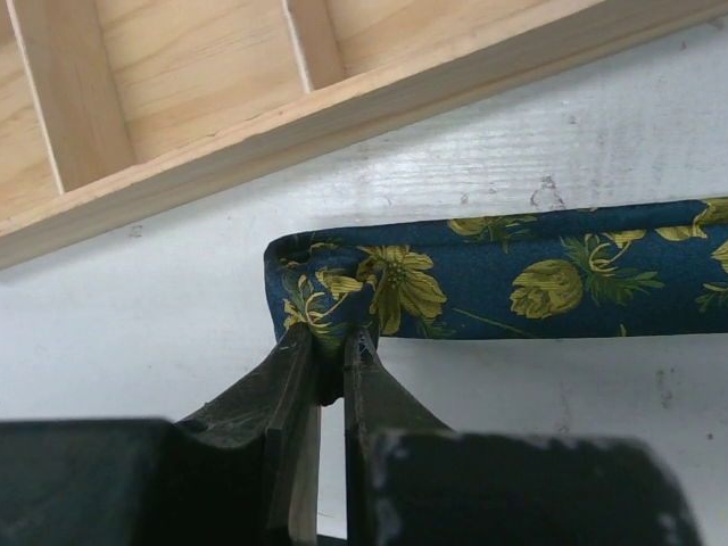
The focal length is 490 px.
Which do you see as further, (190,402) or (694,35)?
(190,402)

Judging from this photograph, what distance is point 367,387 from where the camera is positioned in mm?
94

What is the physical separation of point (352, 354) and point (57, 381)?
0.221m

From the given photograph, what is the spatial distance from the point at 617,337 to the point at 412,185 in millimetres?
94

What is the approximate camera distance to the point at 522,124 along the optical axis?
0.602 feet

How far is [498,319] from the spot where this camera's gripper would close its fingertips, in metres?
0.065

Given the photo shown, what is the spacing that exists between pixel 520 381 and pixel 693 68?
0.403 ft

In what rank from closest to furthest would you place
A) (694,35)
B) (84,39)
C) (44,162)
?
(694,35)
(84,39)
(44,162)

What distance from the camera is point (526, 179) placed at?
184 mm

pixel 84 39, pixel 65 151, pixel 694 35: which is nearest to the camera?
pixel 694 35

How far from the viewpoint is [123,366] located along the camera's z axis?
245 millimetres

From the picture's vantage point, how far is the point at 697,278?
0.158 metres

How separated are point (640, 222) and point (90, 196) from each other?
7.74 inches

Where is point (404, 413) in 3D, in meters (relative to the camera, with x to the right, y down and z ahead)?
(0.007, 0.023, 0.081)

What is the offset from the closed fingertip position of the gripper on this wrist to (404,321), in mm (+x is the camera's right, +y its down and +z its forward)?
(25, -1, 37)

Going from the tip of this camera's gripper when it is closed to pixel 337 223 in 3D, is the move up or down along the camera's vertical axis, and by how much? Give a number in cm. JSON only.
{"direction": "up", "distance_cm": 3.9}

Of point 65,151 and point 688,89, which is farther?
point 65,151

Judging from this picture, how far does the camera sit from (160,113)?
0.223m

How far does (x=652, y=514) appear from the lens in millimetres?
30

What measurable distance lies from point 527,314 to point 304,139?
0.101 m

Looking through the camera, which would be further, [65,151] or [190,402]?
[190,402]

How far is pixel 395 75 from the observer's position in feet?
0.478

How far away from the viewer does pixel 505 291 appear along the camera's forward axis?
175mm

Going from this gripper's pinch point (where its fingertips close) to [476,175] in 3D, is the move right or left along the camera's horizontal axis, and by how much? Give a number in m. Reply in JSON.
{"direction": "right", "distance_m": 0.052}

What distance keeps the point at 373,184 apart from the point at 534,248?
0.068m

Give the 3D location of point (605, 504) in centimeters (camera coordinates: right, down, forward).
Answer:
(1.5, 1.4, 3.0)

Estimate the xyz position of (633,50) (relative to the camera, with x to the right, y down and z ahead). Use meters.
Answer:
(0.093, -0.077, 0.172)
